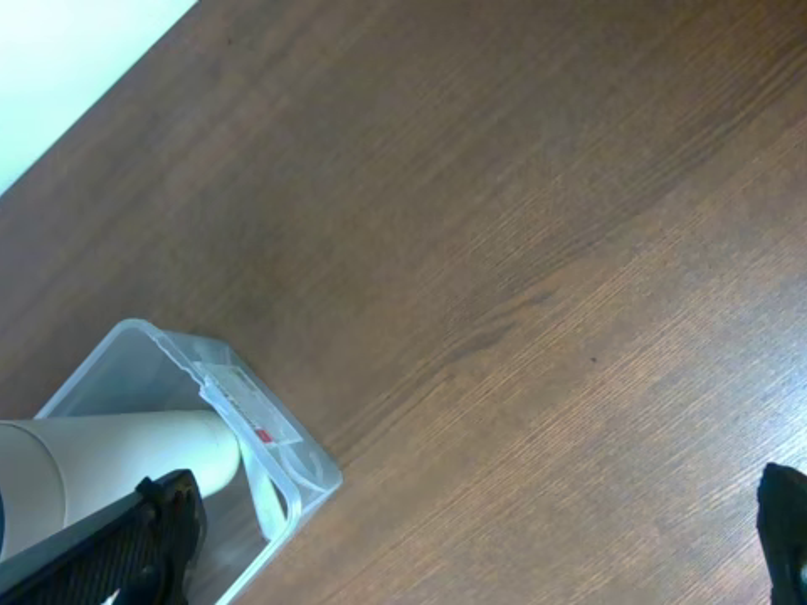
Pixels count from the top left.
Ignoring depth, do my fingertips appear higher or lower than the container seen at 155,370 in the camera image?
In the camera image, the fingertips appear lower than the container seen at 155,370.
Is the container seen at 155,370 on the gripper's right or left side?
Pretty sure it's left.
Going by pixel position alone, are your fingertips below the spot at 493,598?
No.
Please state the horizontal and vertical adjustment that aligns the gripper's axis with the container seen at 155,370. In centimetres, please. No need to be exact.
You'd move 25 centimetres to the left and 16 centimetres down.
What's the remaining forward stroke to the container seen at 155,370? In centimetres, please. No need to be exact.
29 centimetres along the approach axis.
